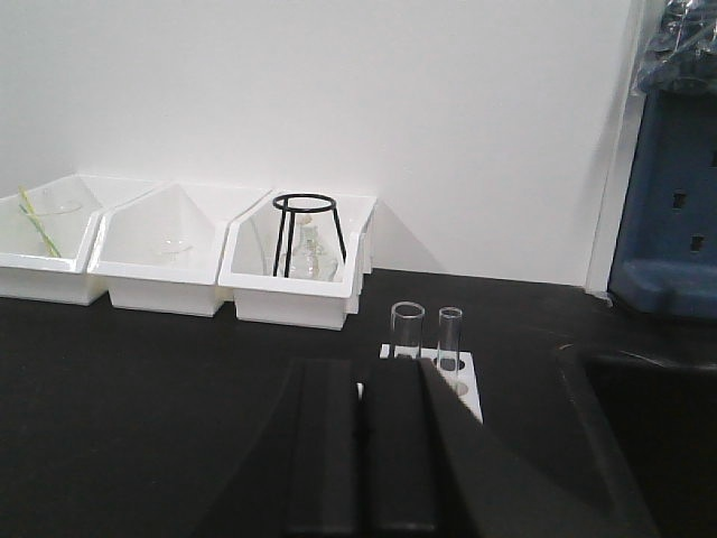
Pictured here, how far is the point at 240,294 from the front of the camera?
2.117 feet

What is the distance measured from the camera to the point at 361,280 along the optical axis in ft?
2.34

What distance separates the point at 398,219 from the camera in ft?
2.69

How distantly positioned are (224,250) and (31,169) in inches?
17.33

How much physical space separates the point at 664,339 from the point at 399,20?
51.3 cm

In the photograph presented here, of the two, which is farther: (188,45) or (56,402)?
(188,45)

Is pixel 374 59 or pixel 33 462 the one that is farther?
pixel 374 59

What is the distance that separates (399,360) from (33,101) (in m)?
0.91

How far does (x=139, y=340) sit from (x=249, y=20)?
17.49 inches

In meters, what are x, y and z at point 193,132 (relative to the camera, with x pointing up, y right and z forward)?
(0.175, -0.241, 0.820)

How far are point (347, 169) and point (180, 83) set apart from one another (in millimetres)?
267

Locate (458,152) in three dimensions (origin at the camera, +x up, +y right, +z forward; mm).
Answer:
(138, 141, 775)

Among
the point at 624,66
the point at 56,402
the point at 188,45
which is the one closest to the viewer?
the point at 56,402

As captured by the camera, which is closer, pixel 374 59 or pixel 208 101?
pixel 374 59

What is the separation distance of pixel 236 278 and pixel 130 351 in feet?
0.44

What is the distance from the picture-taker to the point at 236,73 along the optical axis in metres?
0.78

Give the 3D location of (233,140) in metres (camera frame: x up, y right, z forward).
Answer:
(0.163, -0.181, 0.815)

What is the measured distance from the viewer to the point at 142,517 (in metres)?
0.38

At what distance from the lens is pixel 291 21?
29.50 inches

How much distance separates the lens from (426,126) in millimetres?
769

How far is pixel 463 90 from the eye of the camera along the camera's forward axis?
74.7cm

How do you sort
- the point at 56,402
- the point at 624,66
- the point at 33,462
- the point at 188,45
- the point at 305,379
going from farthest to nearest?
the point at 188,45 → the point at 624,66 → the point at 56,402 → the point at 33,462 → the point at 305,379

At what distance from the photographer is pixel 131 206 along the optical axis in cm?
71.6
